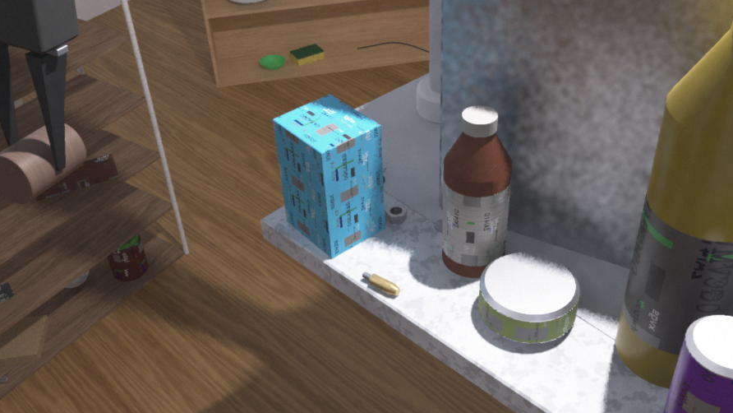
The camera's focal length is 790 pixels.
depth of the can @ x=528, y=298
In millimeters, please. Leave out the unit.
670
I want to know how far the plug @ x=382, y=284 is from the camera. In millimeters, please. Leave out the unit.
729
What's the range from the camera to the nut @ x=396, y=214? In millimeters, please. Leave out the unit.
824
